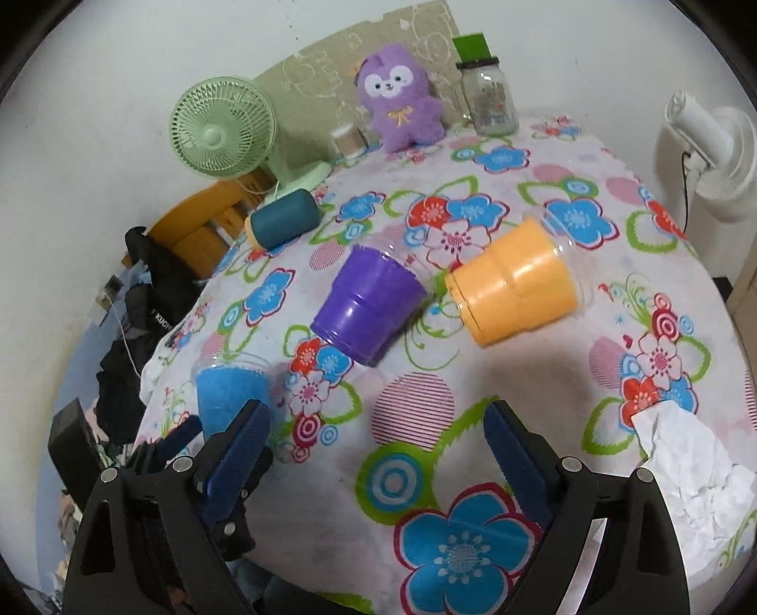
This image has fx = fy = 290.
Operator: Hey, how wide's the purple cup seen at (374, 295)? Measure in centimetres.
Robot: 6.0 centimetres
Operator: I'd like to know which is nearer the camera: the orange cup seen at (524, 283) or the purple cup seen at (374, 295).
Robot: the orange cup
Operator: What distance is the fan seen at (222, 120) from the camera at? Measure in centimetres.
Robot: 35.1 centimetres
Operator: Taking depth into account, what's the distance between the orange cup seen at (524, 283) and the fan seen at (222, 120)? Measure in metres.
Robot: 0.511 metres
